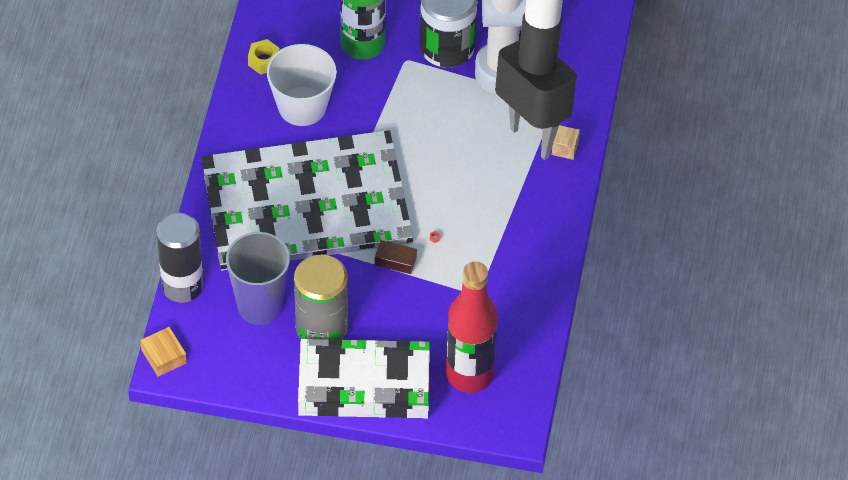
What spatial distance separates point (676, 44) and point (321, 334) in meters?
1.605

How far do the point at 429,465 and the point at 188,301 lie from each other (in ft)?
3.298

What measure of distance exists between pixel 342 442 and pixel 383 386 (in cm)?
105.3

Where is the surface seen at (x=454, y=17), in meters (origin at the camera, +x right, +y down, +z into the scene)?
(0.040, -0.291, 4.311)

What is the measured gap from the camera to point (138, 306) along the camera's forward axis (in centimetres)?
525.4

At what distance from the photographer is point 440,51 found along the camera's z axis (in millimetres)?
4368

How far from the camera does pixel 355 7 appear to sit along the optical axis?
14.153 ft

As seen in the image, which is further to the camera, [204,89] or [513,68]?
[204,89]

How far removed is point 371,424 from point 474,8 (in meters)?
0.594

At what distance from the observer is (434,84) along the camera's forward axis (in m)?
4.385

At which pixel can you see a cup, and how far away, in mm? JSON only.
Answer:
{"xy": [301, 82], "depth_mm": 4368}

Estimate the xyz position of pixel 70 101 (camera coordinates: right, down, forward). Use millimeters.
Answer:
(-587, -230, 5474)

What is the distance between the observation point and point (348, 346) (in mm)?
4111

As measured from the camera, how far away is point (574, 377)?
17.040ft

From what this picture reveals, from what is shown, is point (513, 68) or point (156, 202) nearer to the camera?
point (513, 68)

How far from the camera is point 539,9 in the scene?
3733 mm

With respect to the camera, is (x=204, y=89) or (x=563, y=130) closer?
(x=563, y=130)

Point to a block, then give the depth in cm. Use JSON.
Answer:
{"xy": [163, 351], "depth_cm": 412.0}

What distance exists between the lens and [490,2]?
4243 mm
